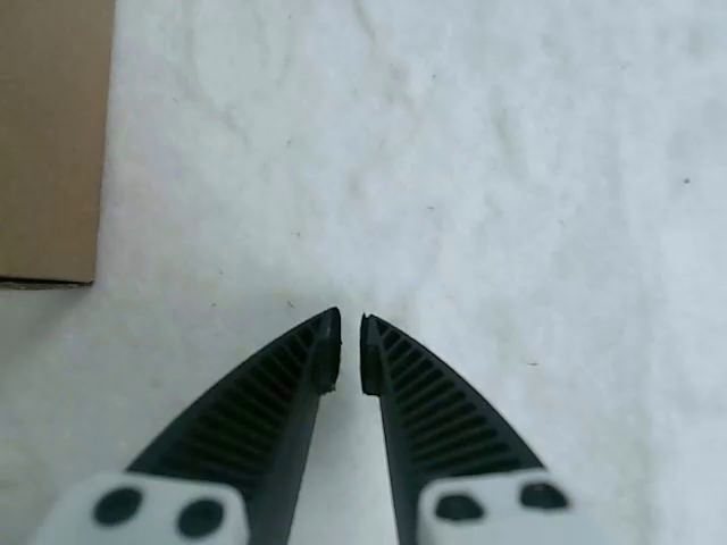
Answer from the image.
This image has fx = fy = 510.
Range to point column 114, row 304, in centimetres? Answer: 18 cm
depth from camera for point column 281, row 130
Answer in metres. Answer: 0.18 m
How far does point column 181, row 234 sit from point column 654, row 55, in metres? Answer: 0.18 m
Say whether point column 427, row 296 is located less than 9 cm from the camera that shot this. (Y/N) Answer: N
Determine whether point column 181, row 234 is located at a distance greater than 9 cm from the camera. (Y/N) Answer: Y
